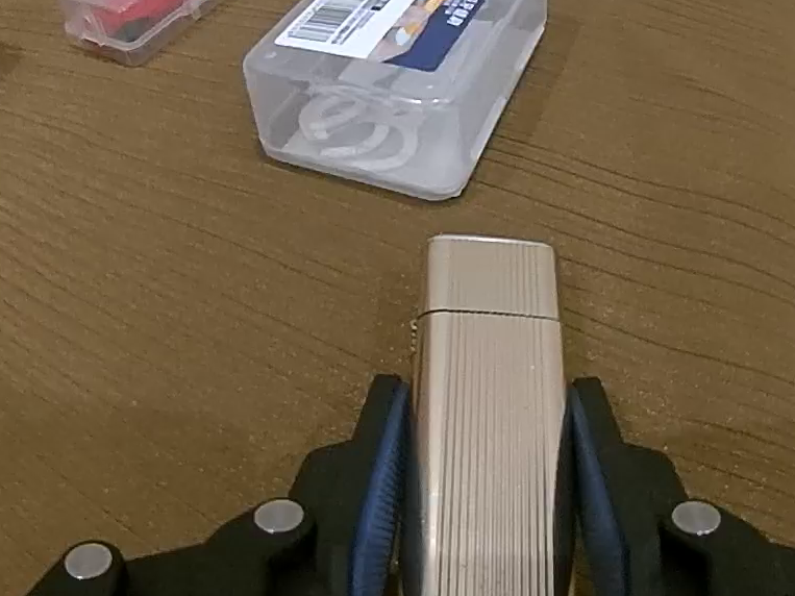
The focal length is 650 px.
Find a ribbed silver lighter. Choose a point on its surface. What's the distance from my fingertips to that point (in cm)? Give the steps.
Where the fingertips would meet: at (496, 390), depth: about 12.9 cm
Ribbed silver lighter: at (490, 495), depth: about 9.5 cm
Forward = object depth - fingertip depth = 9.5 - 12.9 = -3.4 cm
Right of the fingertips: about -0.1 cm
Down from the fingertips: about 0.8 cm
Distance = sqrt(forward^2 + right^2 + down^2) = sqrt((-3.4)^2 + (-0.1)^2 + 0.8^2) = 3.5 cm
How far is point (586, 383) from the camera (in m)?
0.112
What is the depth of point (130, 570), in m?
0.066
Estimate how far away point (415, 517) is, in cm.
9.4
